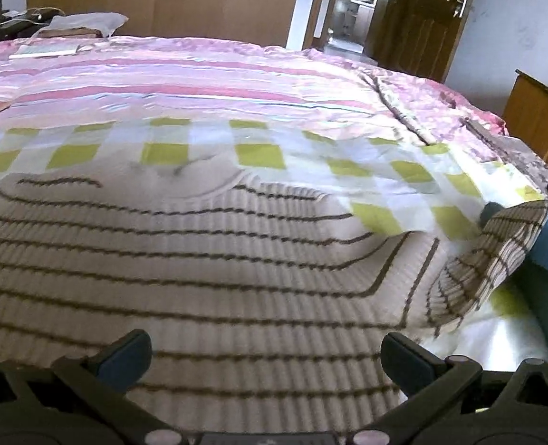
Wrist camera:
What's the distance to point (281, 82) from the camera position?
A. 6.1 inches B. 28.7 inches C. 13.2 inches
B
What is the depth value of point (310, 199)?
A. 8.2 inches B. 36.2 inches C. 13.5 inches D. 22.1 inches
C
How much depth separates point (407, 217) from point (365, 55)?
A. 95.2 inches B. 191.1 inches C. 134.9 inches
C
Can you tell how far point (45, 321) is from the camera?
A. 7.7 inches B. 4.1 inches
A
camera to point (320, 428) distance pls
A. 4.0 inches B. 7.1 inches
B
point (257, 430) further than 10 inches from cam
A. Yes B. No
B
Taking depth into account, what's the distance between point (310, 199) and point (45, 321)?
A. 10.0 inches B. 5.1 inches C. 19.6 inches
A
